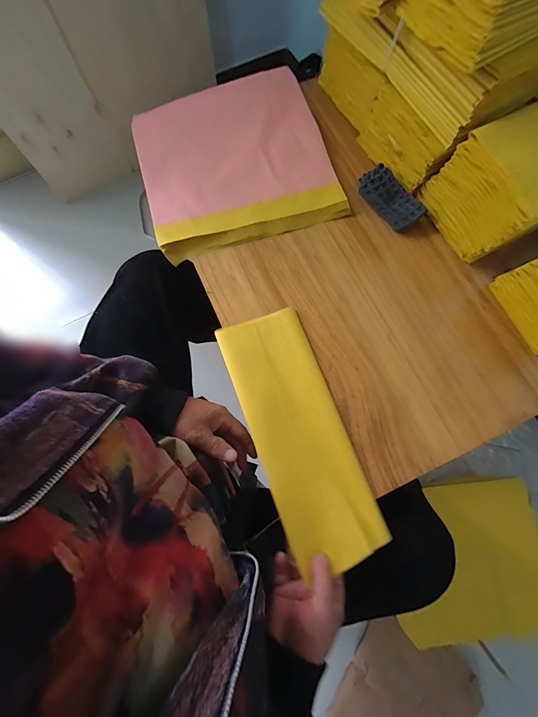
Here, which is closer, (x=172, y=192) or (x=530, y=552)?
(x=172, y=192)

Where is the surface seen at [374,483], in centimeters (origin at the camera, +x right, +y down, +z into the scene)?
(13.5, 15.9, 38.5)

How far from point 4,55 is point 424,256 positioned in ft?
3.289

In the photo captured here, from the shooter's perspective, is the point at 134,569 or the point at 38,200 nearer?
the point at 134,569

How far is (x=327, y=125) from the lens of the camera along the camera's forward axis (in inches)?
21.64

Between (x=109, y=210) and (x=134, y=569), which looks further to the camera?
(x=109, y=210)

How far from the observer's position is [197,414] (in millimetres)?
348

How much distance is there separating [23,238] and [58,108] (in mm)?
509

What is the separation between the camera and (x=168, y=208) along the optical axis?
1.582 ft

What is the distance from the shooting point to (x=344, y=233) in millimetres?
475

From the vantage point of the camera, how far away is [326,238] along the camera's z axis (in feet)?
1.543

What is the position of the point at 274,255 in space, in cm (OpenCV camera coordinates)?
(0.8, -15.8, 46.2)

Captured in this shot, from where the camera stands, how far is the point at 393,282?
45.6 centimetres

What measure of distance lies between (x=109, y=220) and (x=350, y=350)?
107.2 cm

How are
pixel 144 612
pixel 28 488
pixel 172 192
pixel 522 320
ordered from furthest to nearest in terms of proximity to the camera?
pixel 172 192 → pixel 522 320 → pixel 144 612 → pixel 28 488

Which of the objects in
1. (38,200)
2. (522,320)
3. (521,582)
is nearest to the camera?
(522,320)

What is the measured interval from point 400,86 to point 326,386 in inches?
17.29

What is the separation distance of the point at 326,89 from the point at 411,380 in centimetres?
52.7

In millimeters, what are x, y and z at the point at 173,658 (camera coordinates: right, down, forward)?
(-57, 177, 178)

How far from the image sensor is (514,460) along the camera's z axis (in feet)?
2.774

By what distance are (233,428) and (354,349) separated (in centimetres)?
20.2

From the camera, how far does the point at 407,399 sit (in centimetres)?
41.1

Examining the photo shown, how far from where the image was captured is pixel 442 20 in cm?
32.7
